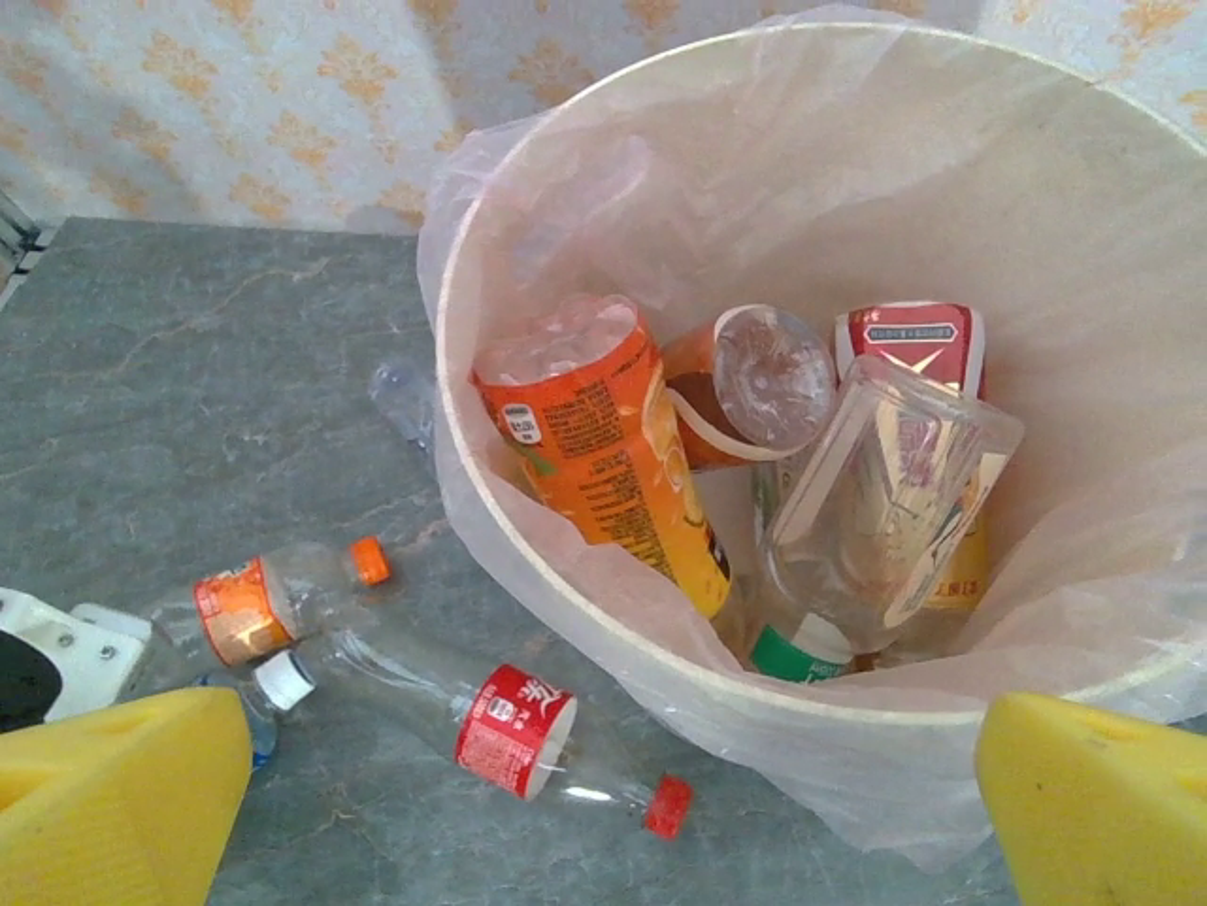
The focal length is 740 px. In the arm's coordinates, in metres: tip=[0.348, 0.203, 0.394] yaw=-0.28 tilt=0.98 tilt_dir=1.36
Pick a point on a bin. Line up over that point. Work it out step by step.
Bin: at (644, 644)
Spot straight below the gripper: (677, 834)
Offset right in the image ≈ -0.001 m
Offset up in the image ≈ 0.031 m
Image right, in the arm's axes = (cos(yaw), sin(yaw)) = (cos(-0.28), sin(-0.28)) = (0.961, -0.276)
Image up, in the arm's axes = (-sin(yaw), cos(yaw)) = (0.276, 0.961)
Move = offset right × image right + offset up × image up = -0.001 × (0.961, -0.276) + 0.031 × (0.276, 0.961) = (0.008, 0.030) m
Goal = tip + move = (0.348, 0.203) + (0.008, 0.030) = (0.356, 0.233) m
Length of the move = √(0.008² + 0.030²) = 0.031 m
Lined up already (within 0.02 m)? 0.031 ≥ 0.02, so no
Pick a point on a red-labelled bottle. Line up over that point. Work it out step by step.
Red-labelled bottle: at (510, 727)
Spot straight below the gripper: (677, 834)
Offset right in the image ≈ -0.086 m
Offset up in the image ≈ 0.051 m
Image right, in the arm's axes = (cos(yaw), sin(yaw)) = (cos(-0.28), sin(-0.28)) = (0.961, -0.276)
Image up, in the arm's axes = (-sin(yaw), cos(yaw)) = (0.276, 0.961)
Move = offset right × image right + offset up × image up = -0.086 × (0.961, -0.276) + 0.051 × (0.276, 0.961) = (-0.069, 0.073) m
Goal = tip + move = (0.348, 0.203) + (-0.069, 0.073) = (0.279, 0.276) m
Length of the move = √((-0.069)² + 0.073²) = 0.100 m
Lined up already (within 0.02 m)? 0.100 ≥ 0.02, so no
